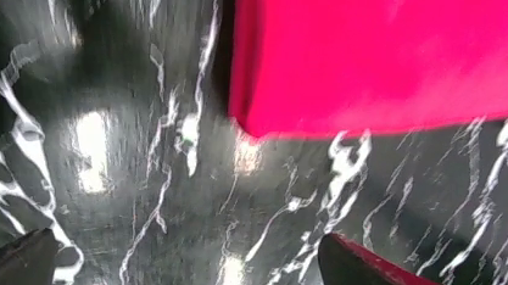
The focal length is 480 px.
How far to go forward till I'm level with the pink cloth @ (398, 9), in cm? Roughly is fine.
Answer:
9 cm along the approach axis.
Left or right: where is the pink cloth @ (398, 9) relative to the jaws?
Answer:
Looks like right.
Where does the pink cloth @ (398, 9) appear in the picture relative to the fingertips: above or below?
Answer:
The pink cloth @ (398, 9) appears above the fingertips in the picture.
